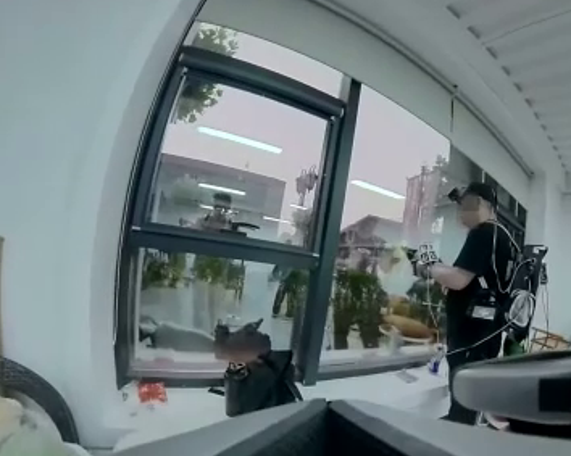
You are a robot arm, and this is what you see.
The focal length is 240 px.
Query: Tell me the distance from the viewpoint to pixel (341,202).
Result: 49.4 inches.
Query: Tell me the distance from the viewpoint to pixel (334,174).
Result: 49.7 inches.
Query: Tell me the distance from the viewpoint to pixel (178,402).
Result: 32.6 inches.
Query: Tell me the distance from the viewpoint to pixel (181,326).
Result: 42.1 inches.
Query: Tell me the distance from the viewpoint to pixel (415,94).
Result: 56.4 inches.
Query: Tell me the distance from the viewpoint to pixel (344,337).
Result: 51.3 inches.
